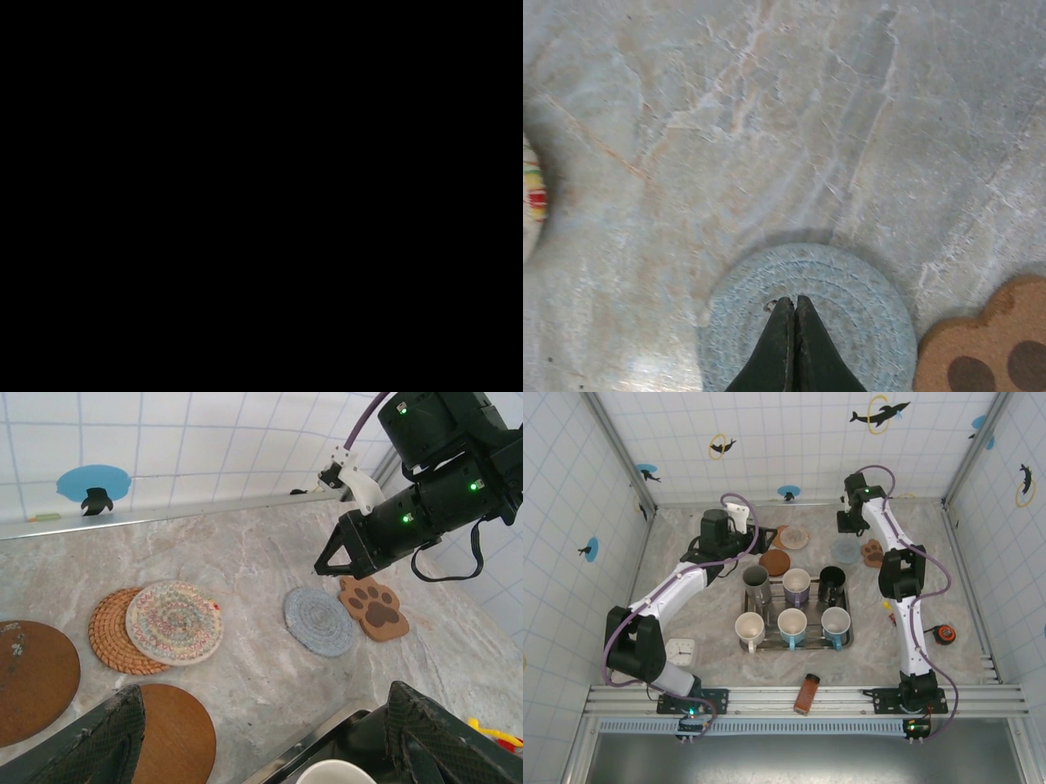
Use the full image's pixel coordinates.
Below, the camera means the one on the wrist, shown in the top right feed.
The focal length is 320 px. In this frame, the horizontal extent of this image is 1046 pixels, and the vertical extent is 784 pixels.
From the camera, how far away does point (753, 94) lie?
15.0cm

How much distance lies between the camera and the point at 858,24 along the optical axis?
14.3 centimetres

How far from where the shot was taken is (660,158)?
157 millimetres

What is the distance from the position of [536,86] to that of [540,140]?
0.027 metres

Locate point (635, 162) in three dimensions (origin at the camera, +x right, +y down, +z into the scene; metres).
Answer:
(-0.076, -0.017, 0.159)

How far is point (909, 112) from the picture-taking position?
14.3 cm

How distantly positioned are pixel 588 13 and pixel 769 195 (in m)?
0.126

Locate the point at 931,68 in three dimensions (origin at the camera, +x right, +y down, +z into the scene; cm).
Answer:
(6.4, -5.7, 14.1)

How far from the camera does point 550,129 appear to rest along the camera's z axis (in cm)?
16.2

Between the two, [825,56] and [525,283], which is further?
[525,283]

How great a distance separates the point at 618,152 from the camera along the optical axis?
6.27 inches

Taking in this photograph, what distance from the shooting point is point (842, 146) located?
148 mm

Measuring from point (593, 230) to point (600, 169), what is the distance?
3.2 cm

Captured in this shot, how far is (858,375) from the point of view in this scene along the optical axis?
0.491 feet

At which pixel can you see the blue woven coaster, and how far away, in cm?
(859, 314), 14.8 cm

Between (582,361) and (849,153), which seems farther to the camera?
(582,361)

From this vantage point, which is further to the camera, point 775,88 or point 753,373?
point 775,88

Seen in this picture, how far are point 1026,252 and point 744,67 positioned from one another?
0.155 m
